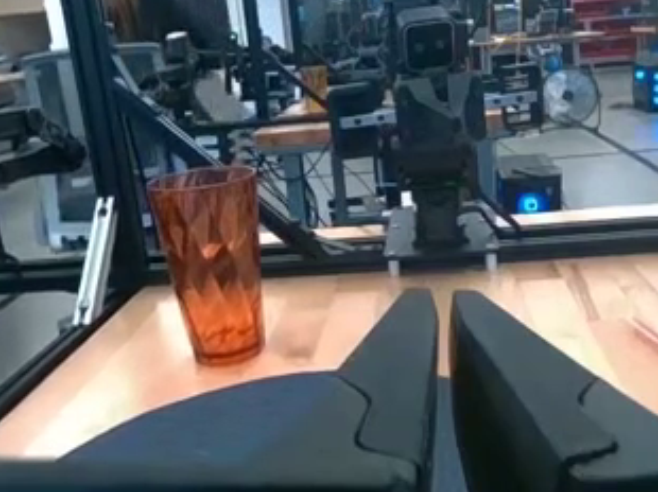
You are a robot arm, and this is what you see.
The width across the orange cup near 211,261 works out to 7.9 centimetres.
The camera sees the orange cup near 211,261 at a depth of 57.5 centimetres.
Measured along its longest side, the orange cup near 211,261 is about 17.4 centimetres.
